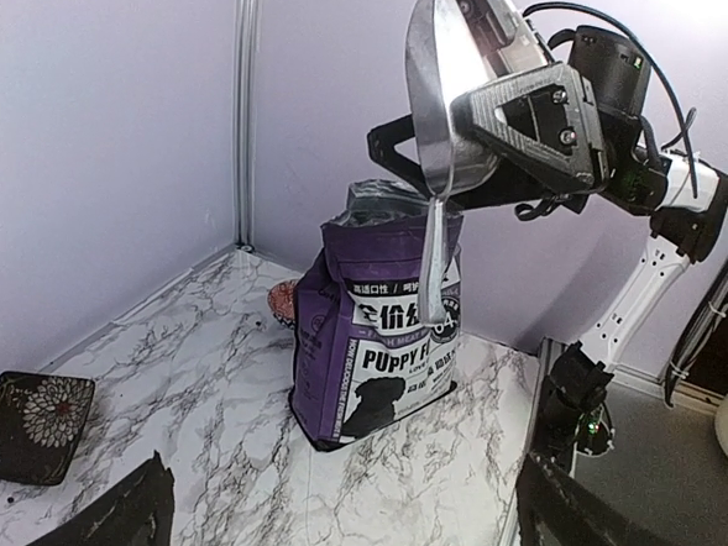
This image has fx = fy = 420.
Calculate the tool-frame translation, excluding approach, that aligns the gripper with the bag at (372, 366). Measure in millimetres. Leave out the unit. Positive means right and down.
(34, 201)
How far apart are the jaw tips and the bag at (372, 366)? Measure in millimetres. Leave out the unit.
368
